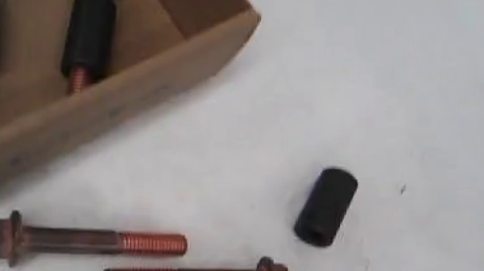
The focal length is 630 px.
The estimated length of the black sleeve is 4 centimeters.
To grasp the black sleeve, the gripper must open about 2 centimeters.
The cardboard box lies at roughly 22 centimeters from the camera.
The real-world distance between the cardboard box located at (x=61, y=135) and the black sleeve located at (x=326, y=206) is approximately 12 centimeters.
